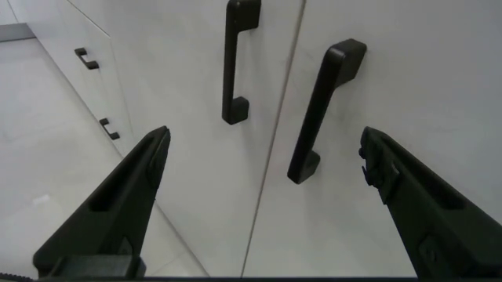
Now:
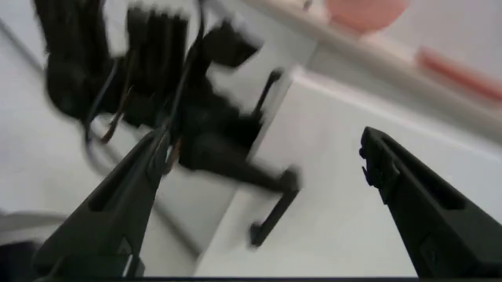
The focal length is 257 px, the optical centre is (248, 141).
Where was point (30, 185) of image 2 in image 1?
[43, 216]
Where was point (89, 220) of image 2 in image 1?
on the gripper
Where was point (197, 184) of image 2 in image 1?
[197, 223]
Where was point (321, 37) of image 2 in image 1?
out of view
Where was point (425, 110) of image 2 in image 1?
out of view
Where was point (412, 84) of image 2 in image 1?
out of view
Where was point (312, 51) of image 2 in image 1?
out of view
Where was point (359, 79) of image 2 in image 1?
out of view
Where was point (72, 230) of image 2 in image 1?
on the gripper
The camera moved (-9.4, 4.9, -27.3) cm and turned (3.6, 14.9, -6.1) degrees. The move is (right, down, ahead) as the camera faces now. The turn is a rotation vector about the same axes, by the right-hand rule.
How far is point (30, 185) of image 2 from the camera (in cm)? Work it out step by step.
Same point in image 1: (43, 216)
Lens distortion: small
Without the rotation = (43, 216) rotated by (-3.6, -14.9, 6.1) degrees = (-118, 227)
Disparity in x = -118 − 30 = -148 px
Pixels from centre = -118 − 248 = -366 px
Depth = (focal length × move right − pixels from centre × move ahead) ÷ disparity = (257 × (-9.4) − (-366) × (-27.3)) ÷ (-148) = (-2415.8 − 9991.8) ÷ (-148) = -12407.6 ÷ (-148) = 83.8 cm
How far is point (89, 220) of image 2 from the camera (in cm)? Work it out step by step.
Same point in image 1: it moves with the camera, so can't triangulate
Depth ≈ 7.0 cm
